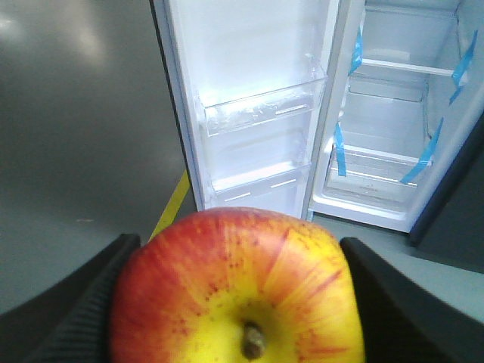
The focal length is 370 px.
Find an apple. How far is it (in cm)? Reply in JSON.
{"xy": [236, 285], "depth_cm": 9.0}
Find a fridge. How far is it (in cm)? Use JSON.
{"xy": [355, 135], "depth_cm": 154.3}
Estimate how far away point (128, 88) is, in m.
2.027
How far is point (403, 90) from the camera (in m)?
1.408
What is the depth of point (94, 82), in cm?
207.0
